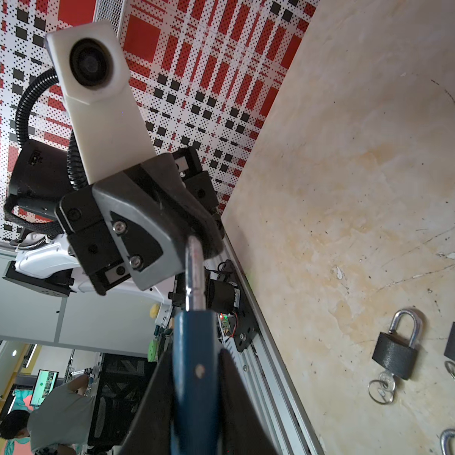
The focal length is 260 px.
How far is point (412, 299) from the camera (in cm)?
25.3
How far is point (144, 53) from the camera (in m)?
0.601
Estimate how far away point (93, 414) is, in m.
1.772
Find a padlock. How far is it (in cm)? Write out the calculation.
Position in the image: (395, 354)
Endpoints: (389, 371), (410, 309)
Size in pixels = sqrt((410 - 389)**2 + (371 - 309)**2) = 65 px
Real size ~ 6.0 cm
Distance = focal length * real size / size in pixels = 260 * 6.0 / 65 = 24.0 cm
